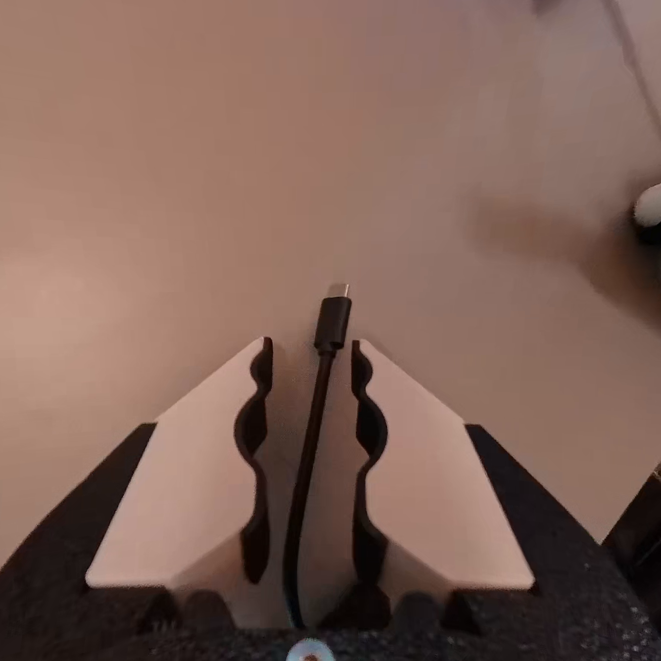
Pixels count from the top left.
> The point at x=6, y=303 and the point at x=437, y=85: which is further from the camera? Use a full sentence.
Between the point at x=6, y=303 and the point at x=437, y=85, the more distant from the lens is the point at x=437, y=85.
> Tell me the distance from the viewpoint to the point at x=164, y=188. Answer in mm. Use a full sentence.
The estimated depth of the point at x=164, y=188 from the camera is 155 mm.
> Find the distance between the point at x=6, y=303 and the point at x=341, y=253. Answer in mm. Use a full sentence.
Going straight from the point at x=6, y=303 to the point at x=341, y=253 covers 123 mm.
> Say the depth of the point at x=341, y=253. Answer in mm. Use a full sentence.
The depth of the point at x=341, y=253 is 175 mm.
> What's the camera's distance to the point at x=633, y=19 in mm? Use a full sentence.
The point at x=633, y=19 sits 227 mm from the camera.
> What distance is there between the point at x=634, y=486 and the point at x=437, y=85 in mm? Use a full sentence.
Taking depth into account, the point at x=634, y=486 and the point at x=437, y=85 are 228 mm apart.
